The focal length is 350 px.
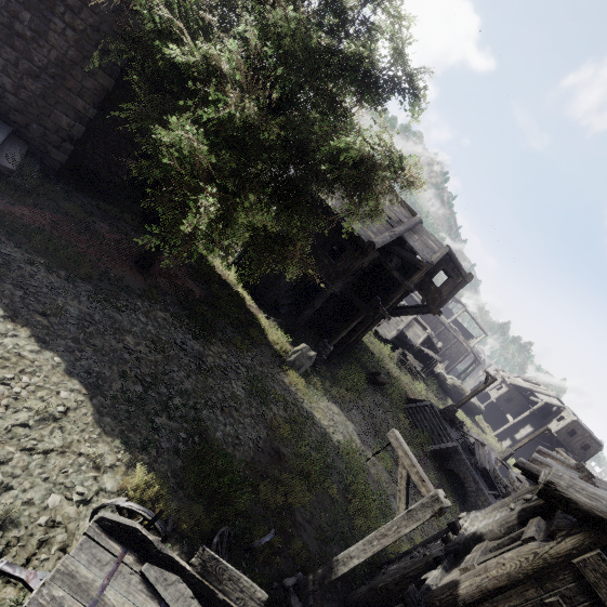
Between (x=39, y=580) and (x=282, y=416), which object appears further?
(x=282, y=416)

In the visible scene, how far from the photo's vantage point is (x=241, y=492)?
8158mm

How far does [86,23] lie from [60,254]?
7.70 metres

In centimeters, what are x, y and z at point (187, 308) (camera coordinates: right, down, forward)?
(-440, 23, 1350)

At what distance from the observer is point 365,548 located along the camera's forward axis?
6081 millimetres

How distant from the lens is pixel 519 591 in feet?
16.6

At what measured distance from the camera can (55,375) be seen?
7.33 meters

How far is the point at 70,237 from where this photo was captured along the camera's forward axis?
11501 millimetres

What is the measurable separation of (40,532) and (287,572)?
525 centimetres

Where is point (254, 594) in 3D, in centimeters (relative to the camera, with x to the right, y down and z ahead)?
(-78, 475, 557)

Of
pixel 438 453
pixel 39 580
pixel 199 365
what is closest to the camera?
pixel 39 580

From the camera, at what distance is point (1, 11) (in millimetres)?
10846

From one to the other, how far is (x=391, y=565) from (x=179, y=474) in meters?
7.25

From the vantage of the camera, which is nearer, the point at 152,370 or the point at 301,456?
the point at 152,370

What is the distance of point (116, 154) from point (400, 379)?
2381 centimetres

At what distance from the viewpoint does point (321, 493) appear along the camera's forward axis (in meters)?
11.1

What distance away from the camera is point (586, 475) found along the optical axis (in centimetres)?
647

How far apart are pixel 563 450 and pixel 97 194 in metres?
42.6

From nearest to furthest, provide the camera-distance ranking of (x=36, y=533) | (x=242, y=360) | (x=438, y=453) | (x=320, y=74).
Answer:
(x=36, y=533) → (x=320, y=74) → (x=242, y=360) → (x=438, y=453)

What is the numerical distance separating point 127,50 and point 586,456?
5355 cm

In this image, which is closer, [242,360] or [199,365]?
[199,365]

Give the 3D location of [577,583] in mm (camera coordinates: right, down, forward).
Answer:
(3941, 4030, 4695)

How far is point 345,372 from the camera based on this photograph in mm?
21699
